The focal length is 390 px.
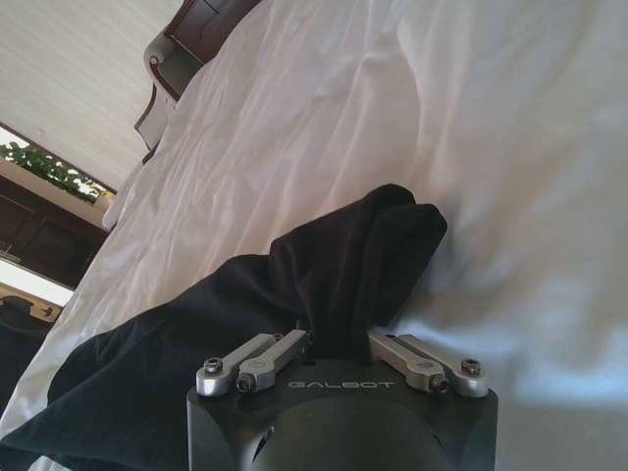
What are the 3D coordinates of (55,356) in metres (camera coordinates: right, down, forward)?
(-0.442, 0.205, 0.661)

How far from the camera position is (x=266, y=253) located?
34.5cm

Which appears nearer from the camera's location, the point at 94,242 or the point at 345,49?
the point at 345,49

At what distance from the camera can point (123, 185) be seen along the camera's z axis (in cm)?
411.2

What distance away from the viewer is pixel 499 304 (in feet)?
0.538

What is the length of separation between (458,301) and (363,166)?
153mm

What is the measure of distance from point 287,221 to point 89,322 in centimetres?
49.3

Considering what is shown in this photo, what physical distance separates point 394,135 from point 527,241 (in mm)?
150

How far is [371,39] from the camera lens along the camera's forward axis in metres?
0.431

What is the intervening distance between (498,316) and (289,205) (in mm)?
231

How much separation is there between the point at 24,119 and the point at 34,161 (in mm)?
1100

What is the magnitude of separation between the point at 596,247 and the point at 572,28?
0.134 meters

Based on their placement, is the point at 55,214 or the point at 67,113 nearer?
the point at 67,113

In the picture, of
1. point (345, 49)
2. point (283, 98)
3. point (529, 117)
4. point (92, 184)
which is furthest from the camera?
point (92, 184)

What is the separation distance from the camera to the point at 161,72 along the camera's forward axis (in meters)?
2.821

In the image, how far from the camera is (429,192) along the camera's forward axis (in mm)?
228

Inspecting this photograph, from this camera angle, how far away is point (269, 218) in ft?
1.241

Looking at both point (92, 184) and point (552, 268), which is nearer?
point (552, 268)

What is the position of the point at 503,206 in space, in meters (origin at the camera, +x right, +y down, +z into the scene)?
(0.094, -0.016, 0.185)

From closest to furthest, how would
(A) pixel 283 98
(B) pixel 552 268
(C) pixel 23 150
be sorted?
(B) pixel 552 268, (A) pixel 283 98, (C) pixel 23 150

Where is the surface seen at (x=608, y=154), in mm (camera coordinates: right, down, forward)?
(124, -35, 159)

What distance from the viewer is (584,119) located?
0.572 feet

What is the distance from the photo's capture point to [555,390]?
134 millimetres
